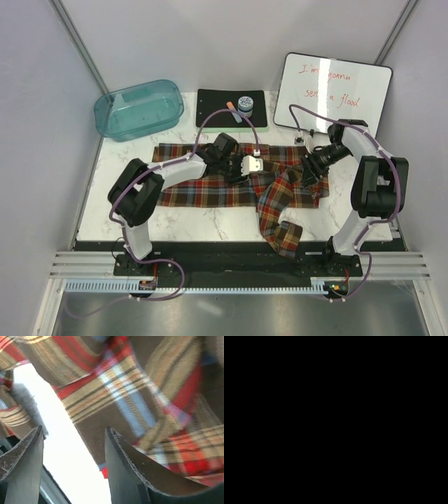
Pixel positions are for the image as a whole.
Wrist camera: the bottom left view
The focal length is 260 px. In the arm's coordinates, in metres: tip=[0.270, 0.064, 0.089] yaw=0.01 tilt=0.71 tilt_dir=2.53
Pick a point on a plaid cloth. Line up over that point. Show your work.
Plaid cloth: pixel (132, 338)
Where the gripper would land: (124, 394)
Offset right in the image ≈ 0.009 m
Offset up in the image ≈ 0.047 m
Image right, in the arm's axes = (cos(yaw), sin(yaw)) = (cos(0.01), sin(0.01)) = (1.000, 0.010)
Image up, in the arm's axes = (-sin(yaw), cos(yaw)) = (-0.010, 1.000)
Move = offset right × image right + offset up × image up = 0.009 × (1.000, 0.010) + 0.047 × (-0.010, 1.000) = (0.009, 0.047) m
Target = tip + move = (0.270, 0.064) + (0.009, 0.047) = (0.279, 0.111) m
Distance to move = √(0.009² + 0.047²) = 0.048 m
Already lined up (within 0.02 m)? 0.048 ≥ 0.02, so no
